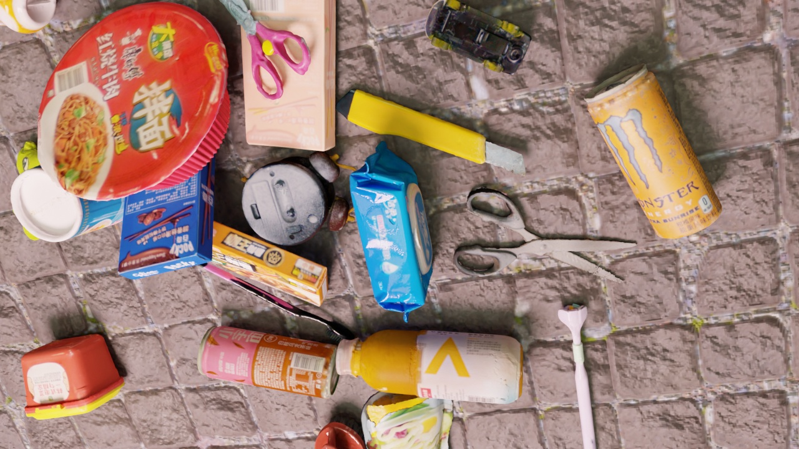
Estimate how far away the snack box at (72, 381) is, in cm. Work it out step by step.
Edge pixels: (23, 379), (124, 379)
Real span parallel to the image plane ≈ 11.7 cm
Span in pixels = 124 − 23 = 101 px
Focal length ≈ 570 px
Depth = focal length × real span ÷ span in pixels = 570 × 11.7 ÷ 101 = 66.0 cm
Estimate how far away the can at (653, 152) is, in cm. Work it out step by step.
Edge pixels: (612, 77), (697, 232)
Real span parallel to the image plane ≈ 15.3 cm
Span in pixels = √((697 − 612)² + (232 − 77)²) = 177 px
Depth = focal length × real span ÷ span in pixels = 570 × 15.3 ÷ 177 = 49.3 cm
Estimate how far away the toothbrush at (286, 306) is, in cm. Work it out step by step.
Edge pixels: (209, 263), (350, 337)
Real span parallel to the image plane ≈ 17.1 cm
Span in pixels = √((350 − 209)² + (337 − 263)²) = 159 px
Depth = focal length × real span ÷ span in pixels = 570 × 17.1 ÷ 159 = 61.3 cm
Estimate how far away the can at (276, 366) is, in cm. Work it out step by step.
Edge pixels: (199, 350), (338, 374)
Real span parallel to the image plane ≈ 15.5 cm
Span in pixels = √((338 − 199)² + (374 − 350)²) = 141 px
Depth = focal length × real span ÷ span in pixels = 570 × 15.5 ÷ 141 = 62.7 cm
